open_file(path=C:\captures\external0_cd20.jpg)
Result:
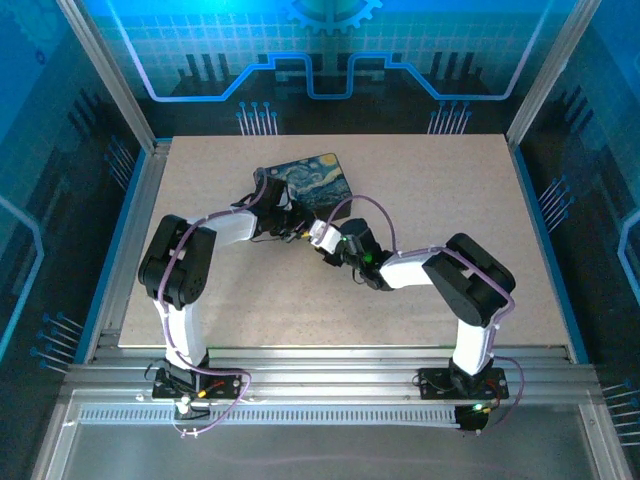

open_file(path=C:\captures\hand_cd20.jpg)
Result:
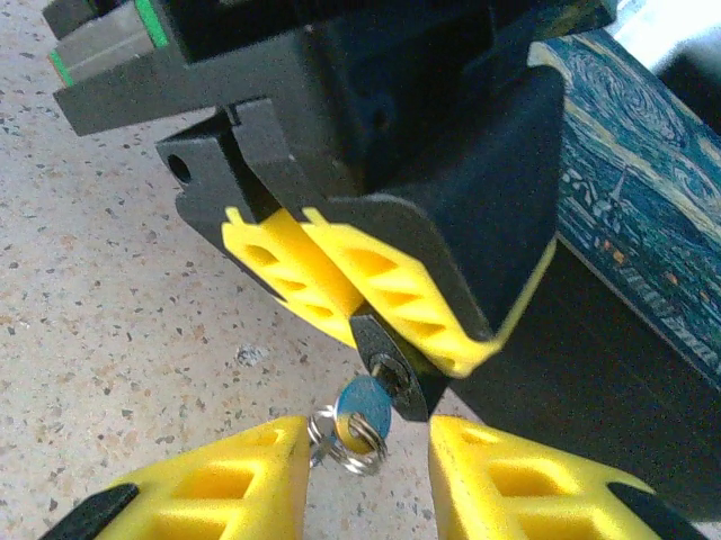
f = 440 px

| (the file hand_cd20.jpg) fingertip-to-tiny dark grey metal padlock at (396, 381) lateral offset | Right by 0.6 centimeters |
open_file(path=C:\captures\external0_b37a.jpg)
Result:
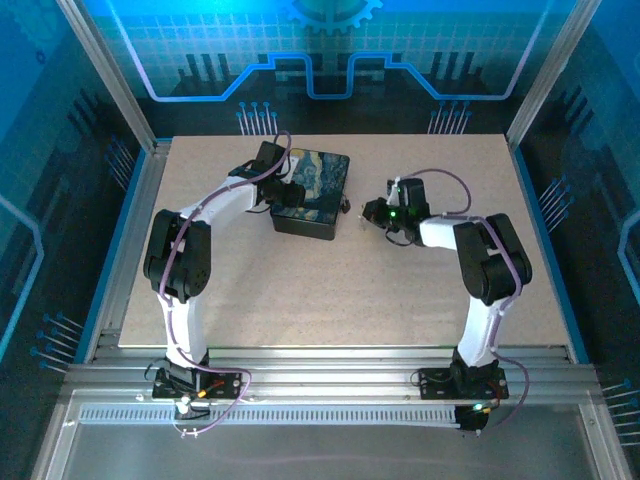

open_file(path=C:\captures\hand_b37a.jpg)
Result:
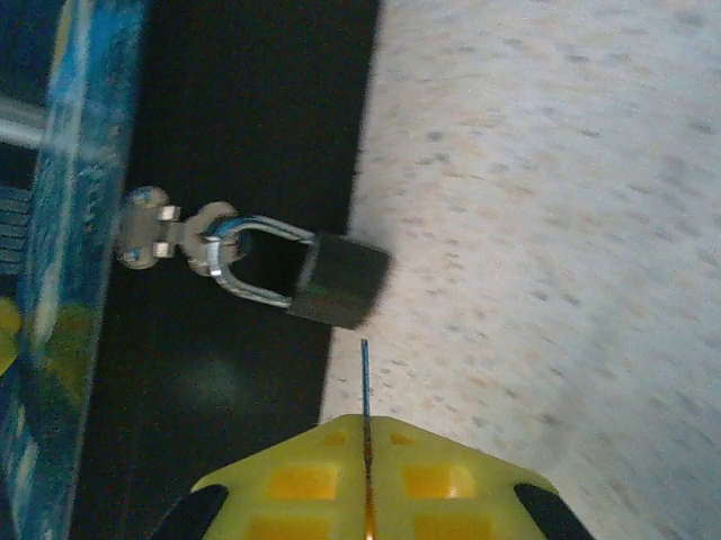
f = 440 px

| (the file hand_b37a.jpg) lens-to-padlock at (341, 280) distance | 15.0 centimeters |
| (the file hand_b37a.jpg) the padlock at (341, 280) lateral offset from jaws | Left by 0.9 centimeters |
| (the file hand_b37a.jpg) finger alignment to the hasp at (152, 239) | Left by 6.0 centimeters / up by 2.7 centimeters |
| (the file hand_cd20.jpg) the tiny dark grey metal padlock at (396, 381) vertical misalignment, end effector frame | Up by 1.0 centimeters |
